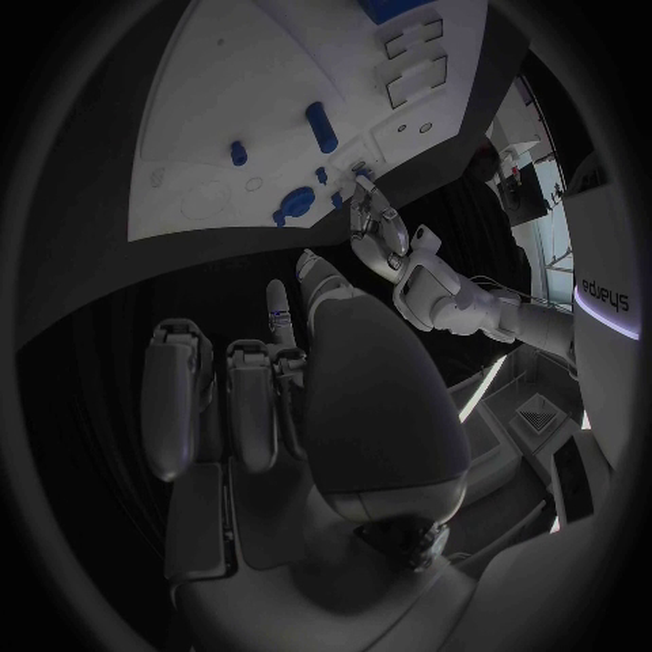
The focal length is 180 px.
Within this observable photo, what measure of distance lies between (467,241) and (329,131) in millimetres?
1393

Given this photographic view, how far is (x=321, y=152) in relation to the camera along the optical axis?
20.1 cm

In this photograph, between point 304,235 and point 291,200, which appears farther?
point 304,235

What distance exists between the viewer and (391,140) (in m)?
0.21

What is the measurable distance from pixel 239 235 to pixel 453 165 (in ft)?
1.93

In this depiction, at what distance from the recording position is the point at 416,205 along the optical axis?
102.9cm

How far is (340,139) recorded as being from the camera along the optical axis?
188 mm

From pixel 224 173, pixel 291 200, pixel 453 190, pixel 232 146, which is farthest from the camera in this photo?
pixel 453 190

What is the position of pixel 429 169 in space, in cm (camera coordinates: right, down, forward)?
(28.9, -33.5, 36.8)

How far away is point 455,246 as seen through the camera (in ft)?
3.34

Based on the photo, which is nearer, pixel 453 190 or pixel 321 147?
pixel 321 147

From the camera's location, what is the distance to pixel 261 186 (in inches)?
8.37

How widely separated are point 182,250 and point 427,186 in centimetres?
72.1

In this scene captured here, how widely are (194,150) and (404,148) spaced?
310 millimetres

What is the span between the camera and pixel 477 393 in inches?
51.78

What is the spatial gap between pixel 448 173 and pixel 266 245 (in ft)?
1.96

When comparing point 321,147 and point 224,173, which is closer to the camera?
point 321,147

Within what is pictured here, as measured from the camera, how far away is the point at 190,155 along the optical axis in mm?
98

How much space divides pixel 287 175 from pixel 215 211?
4.16 inches

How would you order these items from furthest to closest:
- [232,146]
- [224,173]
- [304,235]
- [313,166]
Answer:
1. [304,235]
2. [313,166]
3. [224,173]
4. [232,146]

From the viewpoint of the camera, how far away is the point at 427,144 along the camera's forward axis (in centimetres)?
24.2

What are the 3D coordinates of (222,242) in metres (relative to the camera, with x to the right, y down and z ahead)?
(-0.184, -0.123, 0.295)

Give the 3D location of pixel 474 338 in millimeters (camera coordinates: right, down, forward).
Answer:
(1107, 77, 1047)
